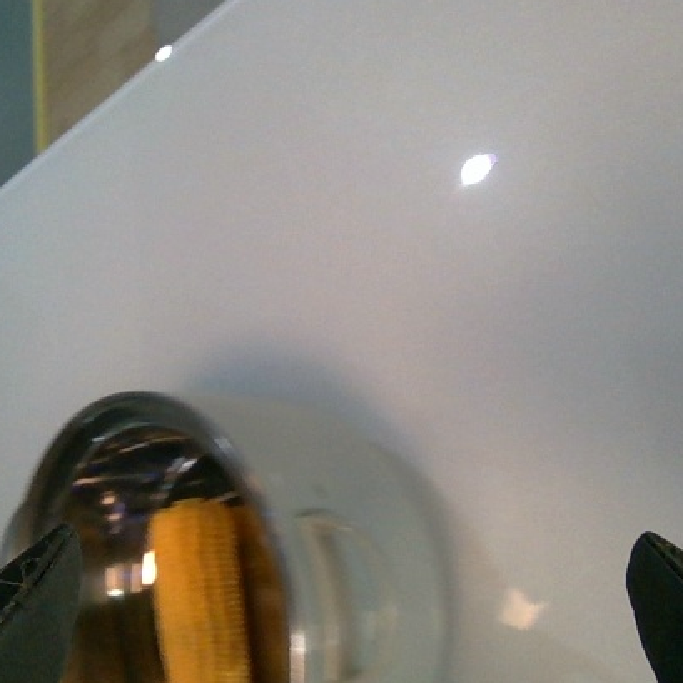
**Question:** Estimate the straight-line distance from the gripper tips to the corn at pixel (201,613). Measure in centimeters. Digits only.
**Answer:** 28.6

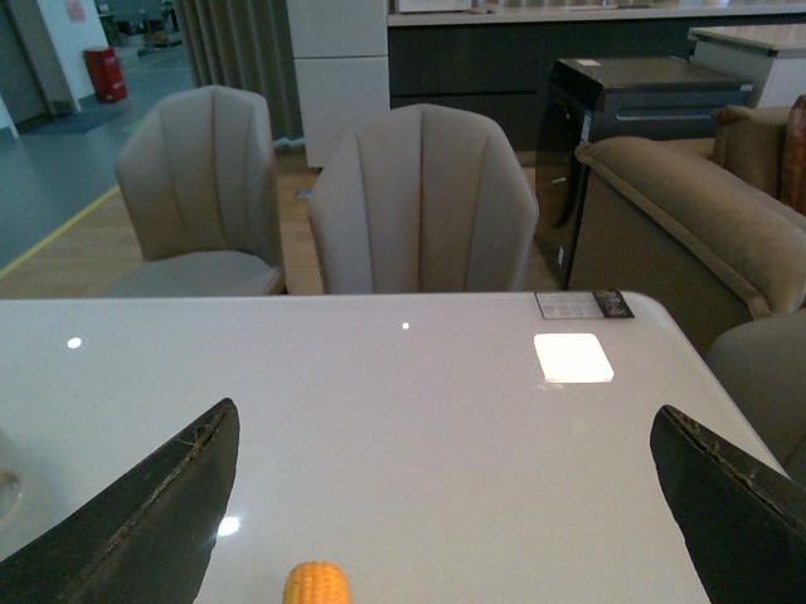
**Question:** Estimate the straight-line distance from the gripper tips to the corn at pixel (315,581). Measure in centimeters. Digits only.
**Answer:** 32.9

